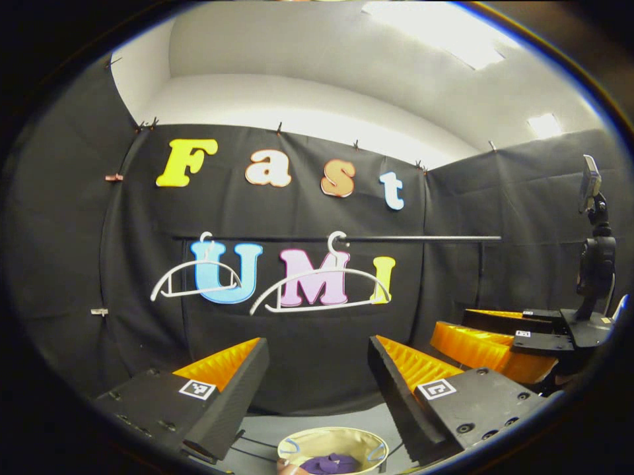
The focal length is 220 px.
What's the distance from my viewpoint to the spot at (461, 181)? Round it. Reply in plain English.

From where the picture was taken, the spot at (461, 181) is about 1.08 m away.

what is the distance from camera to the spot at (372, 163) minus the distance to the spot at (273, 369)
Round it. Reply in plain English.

The spot at (372, 163) is farther from the camera than the spot at (273, 369) by 0.42 m.

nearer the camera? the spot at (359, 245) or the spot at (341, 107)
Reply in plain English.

Looking at the spot at (359, 245) and the spot at (341, 107), what sits nearer the lens is the spot at (359, 245).

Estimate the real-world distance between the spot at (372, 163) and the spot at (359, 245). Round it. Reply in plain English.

In the real scene, the spot at (372, 163) and the spot at (359, 245) are separated by 0.63 m, point to point.

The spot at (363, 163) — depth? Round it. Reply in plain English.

The depth of the spot at (363, 163) is 1.22 m.

